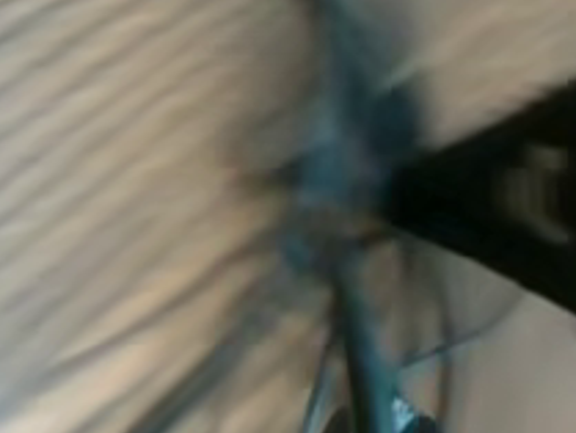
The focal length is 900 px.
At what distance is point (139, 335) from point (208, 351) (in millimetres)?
21

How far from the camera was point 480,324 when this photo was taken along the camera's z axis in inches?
12.72

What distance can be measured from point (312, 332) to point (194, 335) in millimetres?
43

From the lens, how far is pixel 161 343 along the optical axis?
21.8 cm

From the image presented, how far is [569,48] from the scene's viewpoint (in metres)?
0.424

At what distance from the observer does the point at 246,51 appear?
256 mm

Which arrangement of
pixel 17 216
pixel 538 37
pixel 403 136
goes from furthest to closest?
pixel 538 37
pixel 403 136
pixel 17 216

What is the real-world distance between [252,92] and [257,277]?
5.2 cm

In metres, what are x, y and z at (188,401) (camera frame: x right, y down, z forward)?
(-0.023, 0.043, 0.221)

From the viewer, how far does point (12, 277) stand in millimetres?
193

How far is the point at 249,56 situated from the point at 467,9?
0.442 ft

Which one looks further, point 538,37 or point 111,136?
point 538,37

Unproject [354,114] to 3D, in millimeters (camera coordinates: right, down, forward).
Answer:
(22, -33, 287)

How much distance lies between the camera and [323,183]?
0.890 feet

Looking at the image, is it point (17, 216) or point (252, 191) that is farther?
point (252, 191)

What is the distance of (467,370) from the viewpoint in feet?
1.018

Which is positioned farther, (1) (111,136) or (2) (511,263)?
(2) (511,263)

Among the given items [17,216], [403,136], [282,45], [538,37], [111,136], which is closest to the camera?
[17,216]

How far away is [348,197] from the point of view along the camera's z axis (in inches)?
10.95

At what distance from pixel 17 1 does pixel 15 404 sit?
86 millimetres

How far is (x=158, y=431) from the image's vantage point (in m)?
0.214

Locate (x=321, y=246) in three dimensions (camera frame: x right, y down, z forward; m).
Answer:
(0.010, 0.009, 0.265)

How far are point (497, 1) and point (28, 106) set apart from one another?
0.783 feet
